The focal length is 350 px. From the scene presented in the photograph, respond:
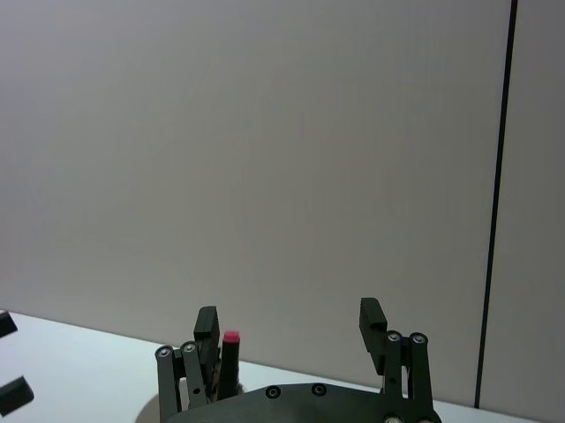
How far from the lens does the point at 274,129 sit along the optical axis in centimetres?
35.5

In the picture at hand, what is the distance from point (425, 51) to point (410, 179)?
10.9 cm

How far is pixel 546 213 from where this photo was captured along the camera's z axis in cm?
28.8

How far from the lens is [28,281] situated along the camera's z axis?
60.6cm

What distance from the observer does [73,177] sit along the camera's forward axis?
0.489 m

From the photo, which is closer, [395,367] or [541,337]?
[395,367]

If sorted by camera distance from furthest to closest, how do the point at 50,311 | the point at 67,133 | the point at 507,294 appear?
the point at 50,311 → the point at 67,133 → the point at 507,294

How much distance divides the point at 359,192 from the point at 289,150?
83 millimetres

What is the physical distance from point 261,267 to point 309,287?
6.1cm

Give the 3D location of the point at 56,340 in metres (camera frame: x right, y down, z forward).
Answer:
(-0.359, 0.207, 0.552)

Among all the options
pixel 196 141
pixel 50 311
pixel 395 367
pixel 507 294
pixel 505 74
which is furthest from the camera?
pixel 50 311

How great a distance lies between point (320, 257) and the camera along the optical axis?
1.251 ft

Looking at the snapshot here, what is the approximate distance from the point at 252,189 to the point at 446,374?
0.288 meters

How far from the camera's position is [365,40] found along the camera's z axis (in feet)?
0.977

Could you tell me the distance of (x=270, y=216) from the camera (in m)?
0.389

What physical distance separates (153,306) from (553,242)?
0.485 m

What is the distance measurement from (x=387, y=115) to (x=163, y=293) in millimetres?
378

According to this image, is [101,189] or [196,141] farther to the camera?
[101,189]

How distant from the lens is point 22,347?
545 millimetres

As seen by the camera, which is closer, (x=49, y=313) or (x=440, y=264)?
(x=440, y=264)

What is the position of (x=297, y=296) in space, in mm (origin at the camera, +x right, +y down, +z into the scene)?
(21, 100, 409)

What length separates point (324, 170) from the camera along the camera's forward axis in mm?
349

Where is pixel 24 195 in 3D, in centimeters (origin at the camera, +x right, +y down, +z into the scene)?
(-40.0, -2.6, 53.9)
